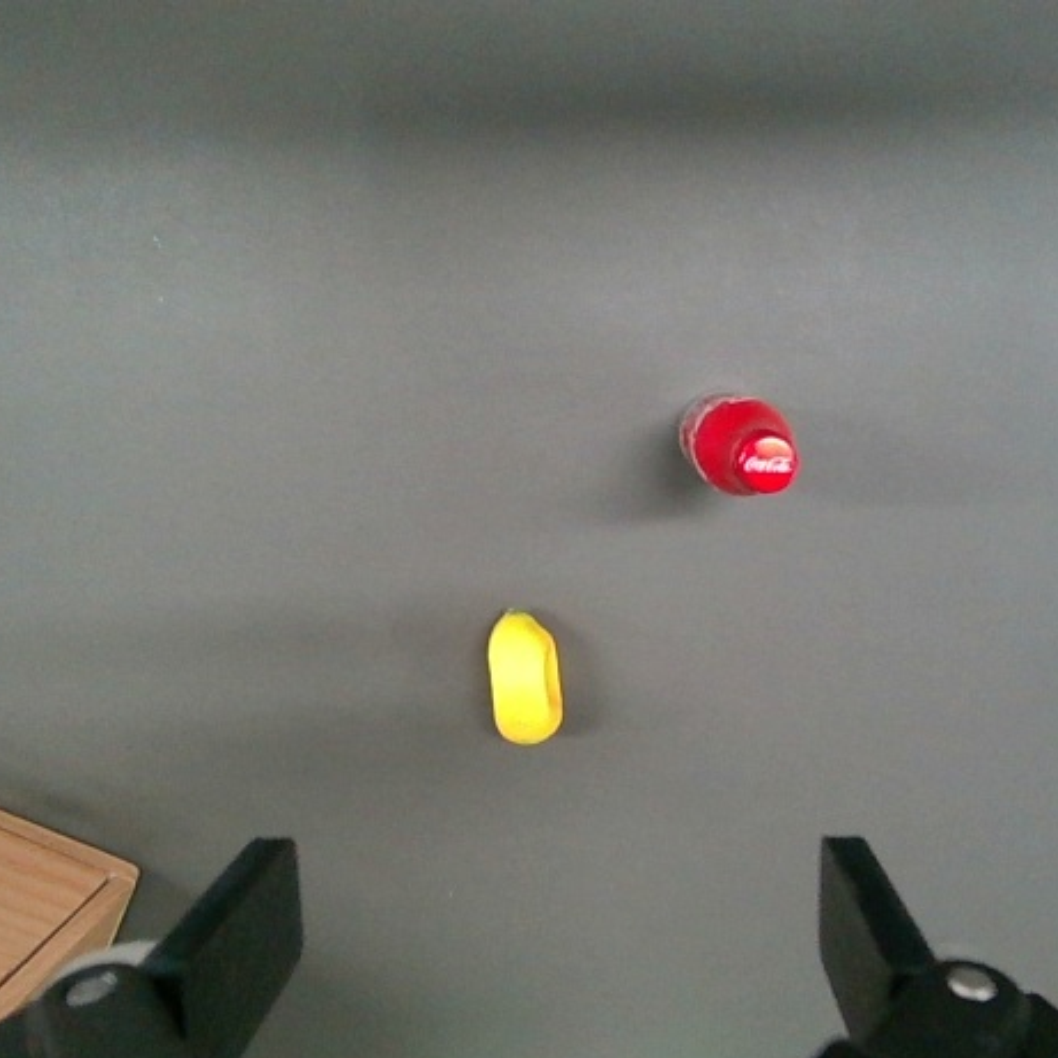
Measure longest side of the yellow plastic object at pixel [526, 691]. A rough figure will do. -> 83 mm.
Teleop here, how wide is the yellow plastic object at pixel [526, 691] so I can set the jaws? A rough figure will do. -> 41 mm.
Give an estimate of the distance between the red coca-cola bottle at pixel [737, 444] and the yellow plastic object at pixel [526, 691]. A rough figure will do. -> 205 mm.
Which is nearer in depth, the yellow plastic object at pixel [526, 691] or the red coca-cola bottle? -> The red coca-cola bottle.
